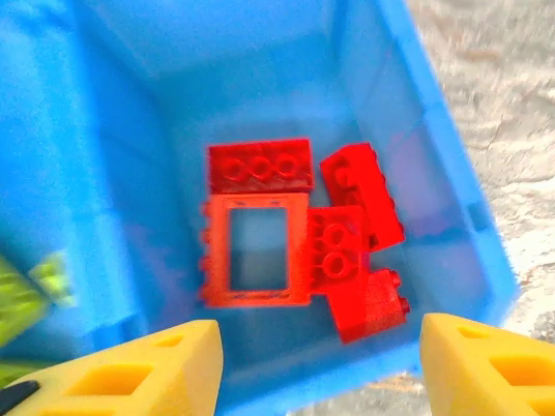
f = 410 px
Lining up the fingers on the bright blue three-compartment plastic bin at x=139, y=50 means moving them 11 centimeters to the left and 4 centimeters up.
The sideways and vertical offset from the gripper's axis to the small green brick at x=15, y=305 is 17 centimeters to the left and 9 centimeters down.
